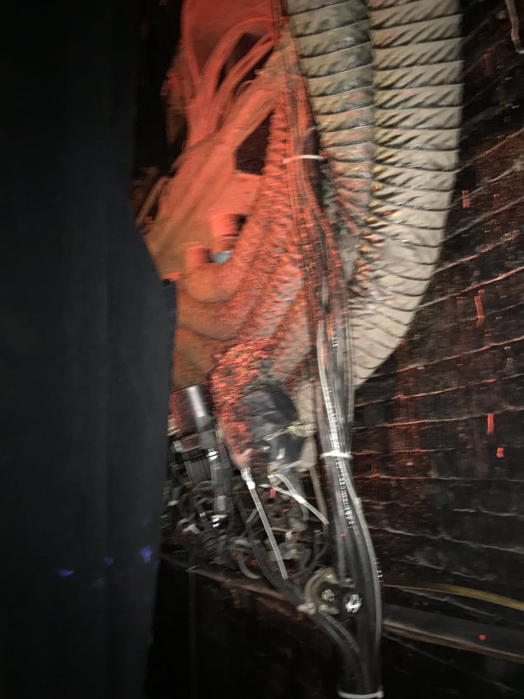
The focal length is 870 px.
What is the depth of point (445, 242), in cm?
132.5
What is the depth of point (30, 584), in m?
1.89
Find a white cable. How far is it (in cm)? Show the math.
Position in the image: (264, 520)
Edge pixels: (243, 468), (286, 579)
Size in pixels = √((286 - 243)² + (579 - 468)²) = 119 px
True size ≈ 22.0 cm
Depth = focal length × true size / size in pixels = 870 × 22.0 / 119 = 160.8 cm
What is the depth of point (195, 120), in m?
1.83
